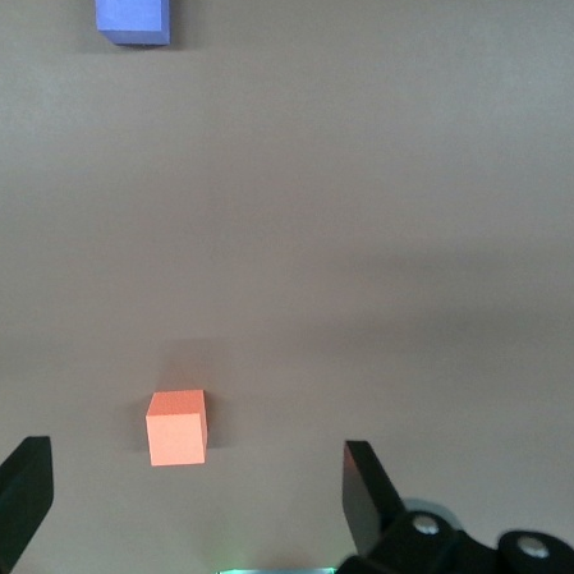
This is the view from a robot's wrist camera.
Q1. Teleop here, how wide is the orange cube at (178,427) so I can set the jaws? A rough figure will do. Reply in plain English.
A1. A grasp on the orange cube at (178,427) requires a jaw opening of about 69 mm.

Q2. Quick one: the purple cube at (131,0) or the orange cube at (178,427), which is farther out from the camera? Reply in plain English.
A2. Of the orange cube at (178,427) and the purple cube at (131,0), the camera is farther from the orange cube.

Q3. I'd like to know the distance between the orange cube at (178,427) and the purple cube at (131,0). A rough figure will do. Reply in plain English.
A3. The real-world distance between the orange cube at (178,427) and the purple cube at (131,0) is approximately 430 mm.

